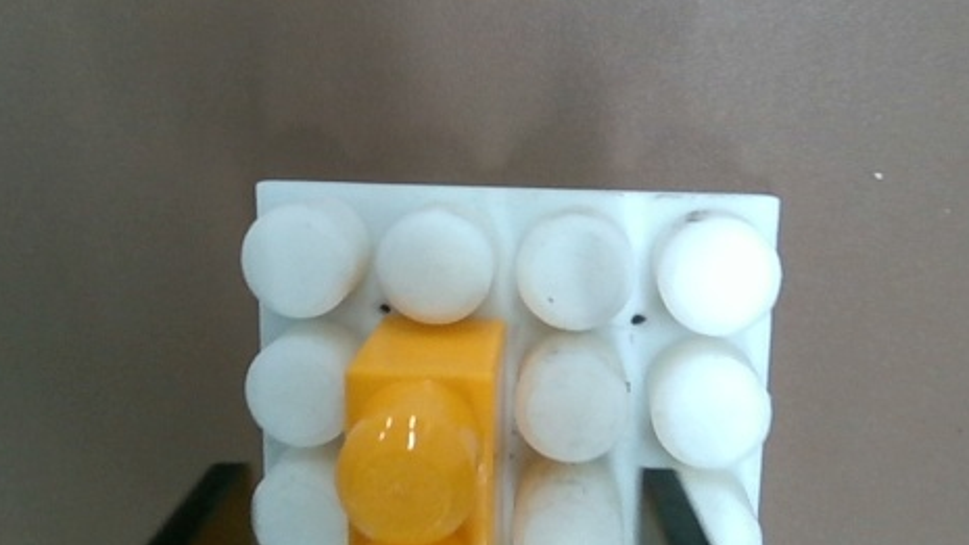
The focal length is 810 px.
The distance separating the yellow block at pixel column 418, row 518 from the fingertips is 3.2cm.
